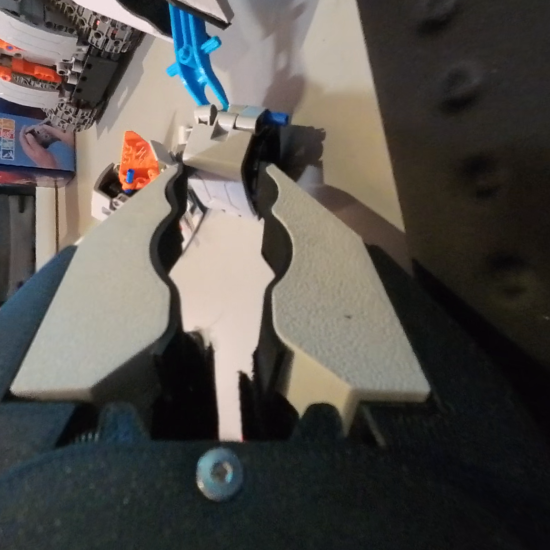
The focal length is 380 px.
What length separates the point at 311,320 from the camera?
0.079 meters

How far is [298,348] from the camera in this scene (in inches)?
2.89

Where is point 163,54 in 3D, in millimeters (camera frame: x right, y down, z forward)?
(-79, -155, 239)

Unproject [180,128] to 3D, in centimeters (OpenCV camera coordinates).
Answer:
(-4.6, -7.0, 17.0)

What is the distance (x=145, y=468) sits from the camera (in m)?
0.053

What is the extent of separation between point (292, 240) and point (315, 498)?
0.055 meters

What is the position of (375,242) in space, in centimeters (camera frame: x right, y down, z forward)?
(3.2, -1.2, 13.5)

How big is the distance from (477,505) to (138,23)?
175 mm

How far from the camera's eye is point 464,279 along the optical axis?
0.098m

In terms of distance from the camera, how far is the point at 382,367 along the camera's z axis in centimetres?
7.3

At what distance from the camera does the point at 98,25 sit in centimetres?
23.3

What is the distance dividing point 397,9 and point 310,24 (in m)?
0.058

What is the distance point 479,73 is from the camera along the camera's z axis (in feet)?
0.286

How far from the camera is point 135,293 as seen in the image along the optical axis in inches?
3.11

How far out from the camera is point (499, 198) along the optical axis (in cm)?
8.9
